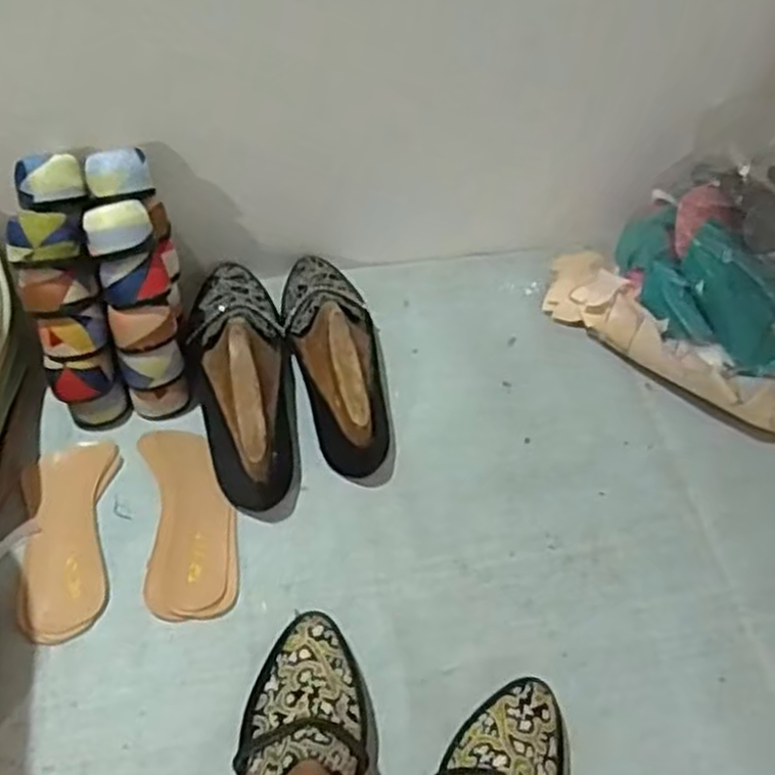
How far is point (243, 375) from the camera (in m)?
0.658
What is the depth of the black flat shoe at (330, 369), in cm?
72.6
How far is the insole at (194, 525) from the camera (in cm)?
65.2
